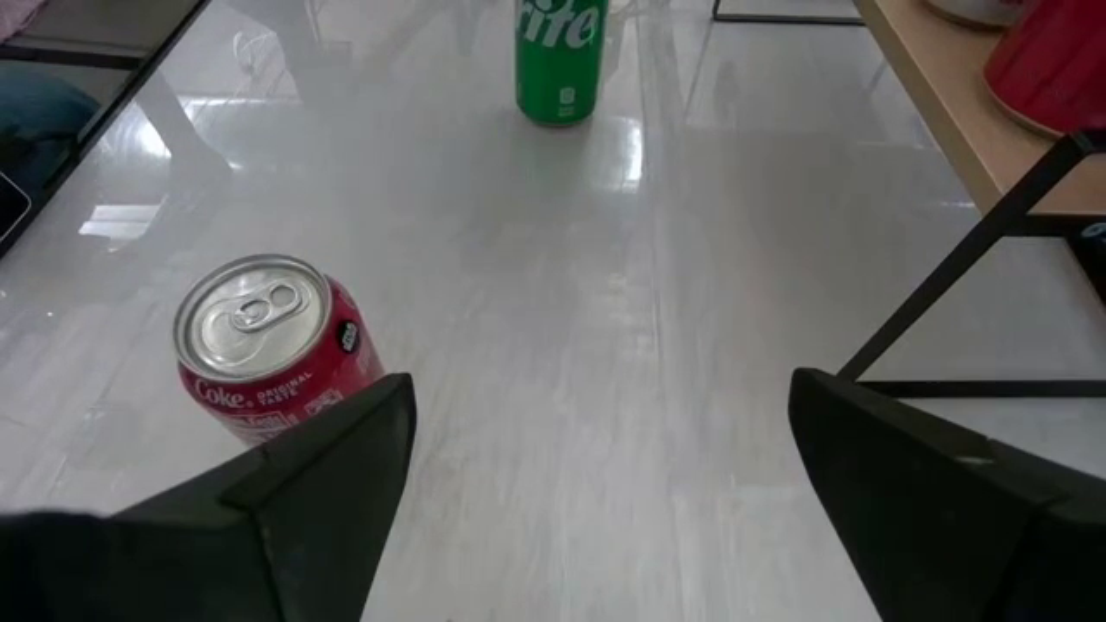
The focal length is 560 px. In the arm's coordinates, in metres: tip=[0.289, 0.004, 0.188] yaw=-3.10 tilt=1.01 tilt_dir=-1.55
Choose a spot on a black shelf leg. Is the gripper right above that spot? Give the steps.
Black shelf leg: at (968, 260)
Where the gripper would land: (559, 604)
Error right in the picture ~ 0.164 m
Error up in the picture ~ 0.106 m
Picture right, in the arm's axes = (cos(yaw), sin(yaw)) = (cos(-3.10), sin(-3.10)) = (-0.999, -0.042)
Picture up, in the arm's axes = (-sin(yaw), cos(yaw)) = (0.042, -0.999)
Move = error right * picture right + error up * picture up = 0.164 * (-0.999, -0.042) + 0.106 * (0.042, -0.999) = (-0.159, -0.113) m
Target = tip + move = (0.289, 0.004) + (-0.159, -0.113) = (0.130, -0.109) m
Length of the move = sqrt((-0.159)**2 + (-0.113)**2) = 0.195 m
Lined up (within 0.02 m)? 0.195 >= 0.02, so no
